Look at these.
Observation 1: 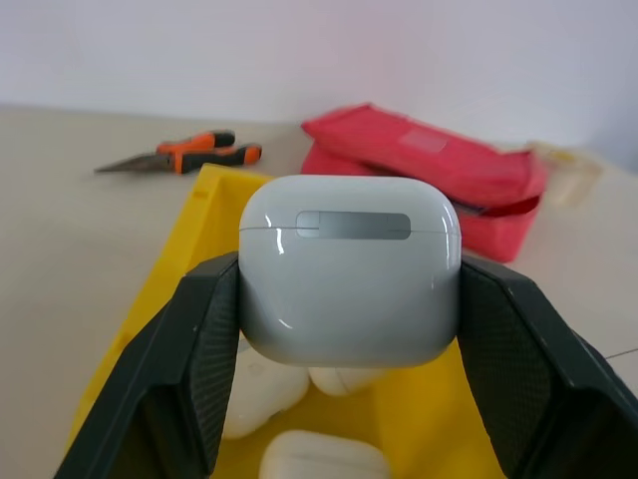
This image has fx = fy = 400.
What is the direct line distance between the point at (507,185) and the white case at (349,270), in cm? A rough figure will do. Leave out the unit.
33

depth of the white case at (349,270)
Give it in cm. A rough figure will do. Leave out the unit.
9

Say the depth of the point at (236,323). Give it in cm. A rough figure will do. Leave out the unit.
9

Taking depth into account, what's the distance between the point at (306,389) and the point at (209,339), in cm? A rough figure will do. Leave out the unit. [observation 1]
14

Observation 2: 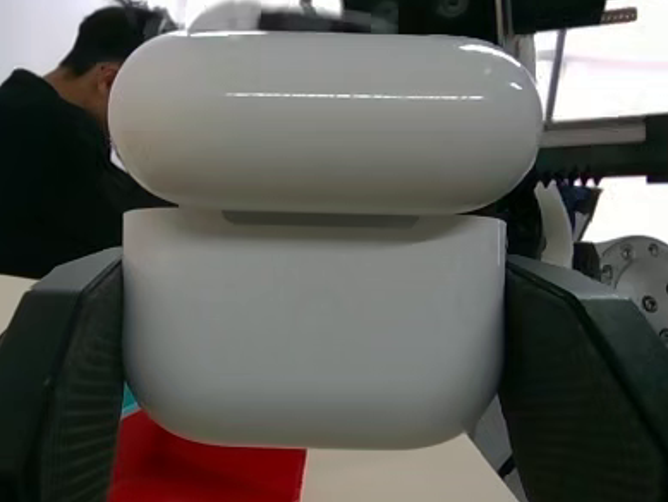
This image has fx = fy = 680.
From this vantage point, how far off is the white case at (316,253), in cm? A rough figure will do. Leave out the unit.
9

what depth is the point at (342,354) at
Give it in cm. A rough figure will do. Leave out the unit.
9

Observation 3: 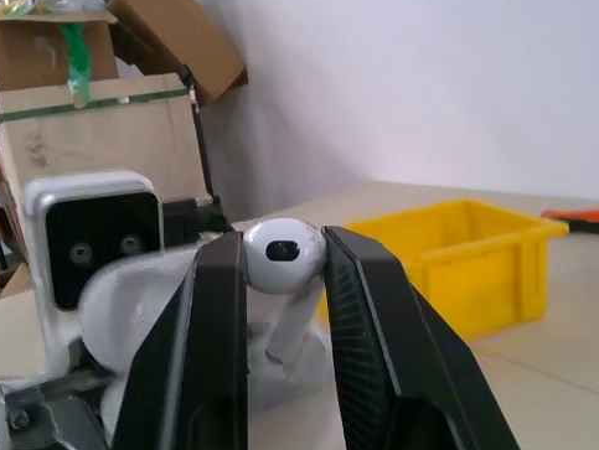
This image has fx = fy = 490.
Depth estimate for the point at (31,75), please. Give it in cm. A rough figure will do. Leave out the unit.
84

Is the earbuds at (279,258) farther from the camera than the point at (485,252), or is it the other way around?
point at (485,252)

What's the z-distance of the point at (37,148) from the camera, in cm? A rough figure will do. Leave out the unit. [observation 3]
84

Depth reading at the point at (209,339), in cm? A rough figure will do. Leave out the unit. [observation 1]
7

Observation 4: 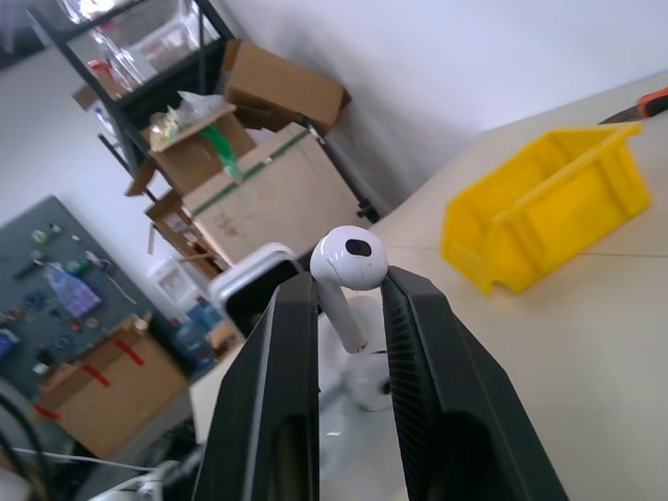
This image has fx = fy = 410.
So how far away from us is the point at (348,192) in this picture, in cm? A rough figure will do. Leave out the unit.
106

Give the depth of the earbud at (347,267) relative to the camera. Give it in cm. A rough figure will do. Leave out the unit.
10

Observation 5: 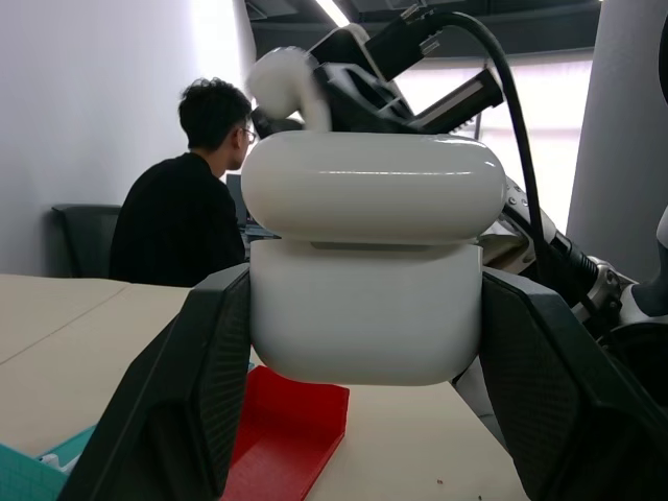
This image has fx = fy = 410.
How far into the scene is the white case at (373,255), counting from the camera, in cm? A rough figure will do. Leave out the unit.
9

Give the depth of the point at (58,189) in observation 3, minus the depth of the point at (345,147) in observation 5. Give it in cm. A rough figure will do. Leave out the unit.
8

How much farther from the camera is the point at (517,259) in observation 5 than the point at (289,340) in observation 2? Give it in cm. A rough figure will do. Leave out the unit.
18

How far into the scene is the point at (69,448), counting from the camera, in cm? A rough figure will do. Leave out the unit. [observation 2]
7

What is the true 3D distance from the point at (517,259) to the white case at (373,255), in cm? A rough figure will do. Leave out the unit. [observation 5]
21

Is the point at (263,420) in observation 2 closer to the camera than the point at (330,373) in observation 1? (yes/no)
Yes

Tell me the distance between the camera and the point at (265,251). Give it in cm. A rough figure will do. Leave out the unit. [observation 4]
23

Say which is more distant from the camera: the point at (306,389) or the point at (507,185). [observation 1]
point at (507,185)

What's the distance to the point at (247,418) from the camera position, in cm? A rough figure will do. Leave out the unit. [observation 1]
18

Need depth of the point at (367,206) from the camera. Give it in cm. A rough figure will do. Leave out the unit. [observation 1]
9

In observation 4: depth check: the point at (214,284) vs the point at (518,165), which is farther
point at (518,165)

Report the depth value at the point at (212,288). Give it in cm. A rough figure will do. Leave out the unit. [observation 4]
22

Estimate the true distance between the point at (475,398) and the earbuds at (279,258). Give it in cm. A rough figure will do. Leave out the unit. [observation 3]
4

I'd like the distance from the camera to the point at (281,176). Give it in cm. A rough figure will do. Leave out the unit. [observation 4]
101

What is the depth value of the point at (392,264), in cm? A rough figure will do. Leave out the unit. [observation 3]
8

